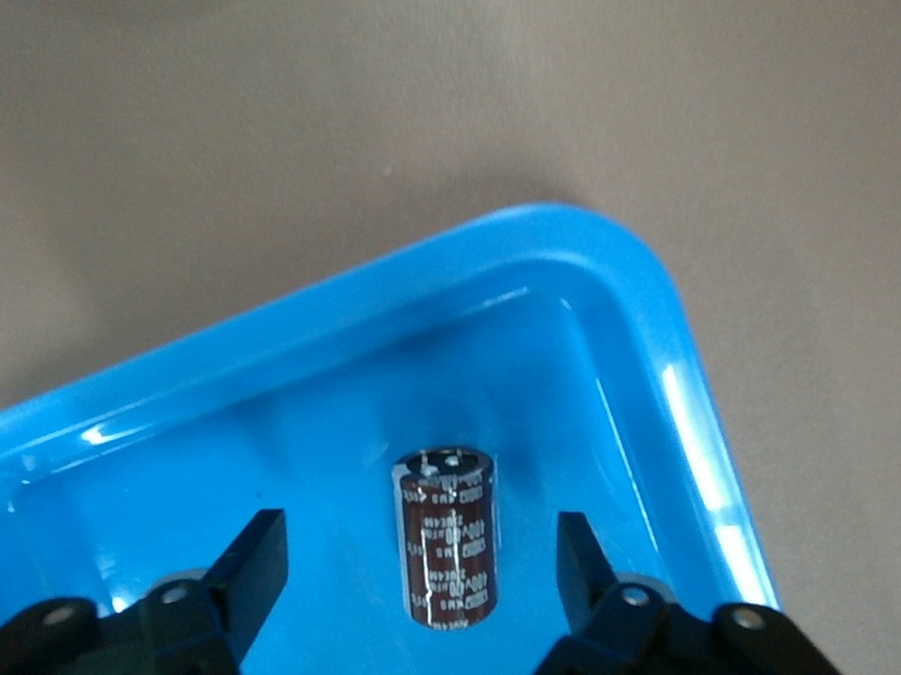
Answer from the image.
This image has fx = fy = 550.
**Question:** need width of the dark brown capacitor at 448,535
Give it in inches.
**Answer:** I'd put it at 1.1 inches.

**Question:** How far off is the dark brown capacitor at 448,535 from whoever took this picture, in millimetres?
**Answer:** The dark brown capacitor at 448,535 sits about 152 millimetres away.

